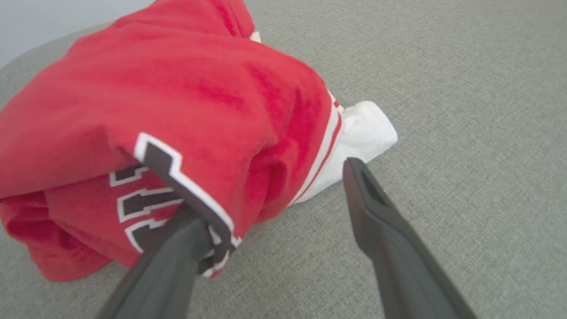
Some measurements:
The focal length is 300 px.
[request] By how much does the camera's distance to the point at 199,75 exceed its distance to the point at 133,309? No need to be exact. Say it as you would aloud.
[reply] Forty-six millimetres
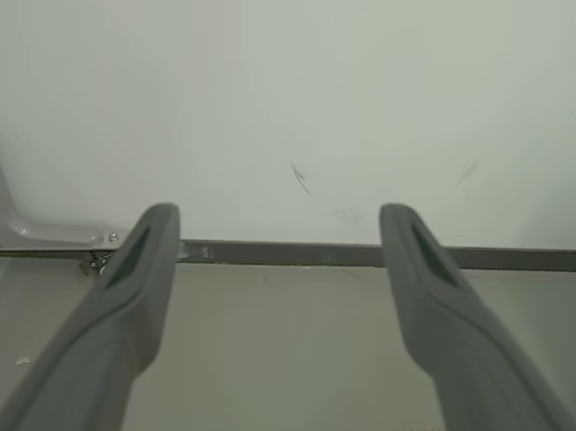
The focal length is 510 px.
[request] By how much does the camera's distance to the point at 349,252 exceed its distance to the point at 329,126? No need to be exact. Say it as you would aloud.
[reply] One hundred twenty-five millimetres
